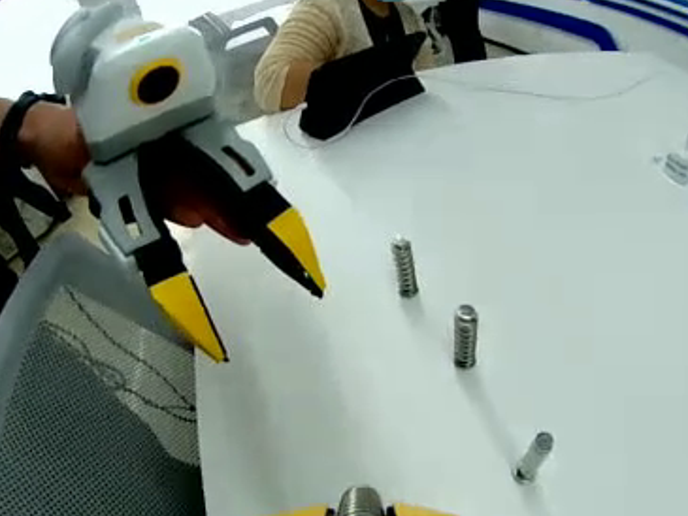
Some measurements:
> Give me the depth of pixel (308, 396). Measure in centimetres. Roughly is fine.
28
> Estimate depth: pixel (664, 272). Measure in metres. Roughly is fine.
0.28
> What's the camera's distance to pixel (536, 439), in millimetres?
163
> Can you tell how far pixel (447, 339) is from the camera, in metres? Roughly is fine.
0.29
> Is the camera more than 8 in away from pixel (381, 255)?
yes
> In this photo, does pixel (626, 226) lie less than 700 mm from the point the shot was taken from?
yes
